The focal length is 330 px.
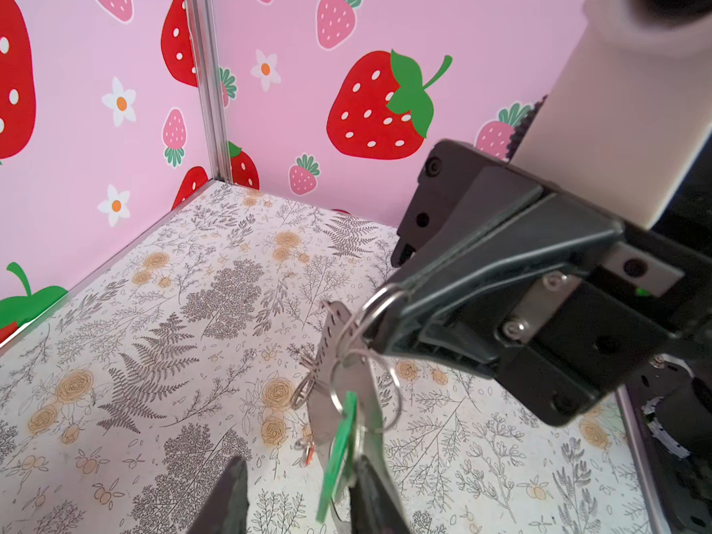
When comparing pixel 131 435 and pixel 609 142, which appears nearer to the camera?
pixel 609 142

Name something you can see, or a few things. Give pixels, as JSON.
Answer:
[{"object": "keyring", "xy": [382, 307]}]

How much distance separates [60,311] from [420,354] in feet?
1.71

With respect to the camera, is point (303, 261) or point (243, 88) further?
point (243, 88)

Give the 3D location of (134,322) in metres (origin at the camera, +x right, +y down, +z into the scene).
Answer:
(-0.303, 0.070, 0.408)

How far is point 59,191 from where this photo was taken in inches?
16.09

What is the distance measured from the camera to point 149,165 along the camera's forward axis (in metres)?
0.55

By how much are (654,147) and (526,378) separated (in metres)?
0.08

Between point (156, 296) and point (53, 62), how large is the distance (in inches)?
12.02

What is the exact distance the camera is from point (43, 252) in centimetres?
40.2

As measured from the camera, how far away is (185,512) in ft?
0.90

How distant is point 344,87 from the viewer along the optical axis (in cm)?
59.9

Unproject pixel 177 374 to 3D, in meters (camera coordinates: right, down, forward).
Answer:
(-0.215, 0.121, 0.368)

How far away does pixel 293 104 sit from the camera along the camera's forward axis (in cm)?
63.8

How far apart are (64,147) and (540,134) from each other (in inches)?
21.54

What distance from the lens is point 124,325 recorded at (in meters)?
0.40

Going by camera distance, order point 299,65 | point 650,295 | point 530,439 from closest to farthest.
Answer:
point 650,295 → point 530,439 → point 299,65

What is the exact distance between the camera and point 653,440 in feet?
1.33
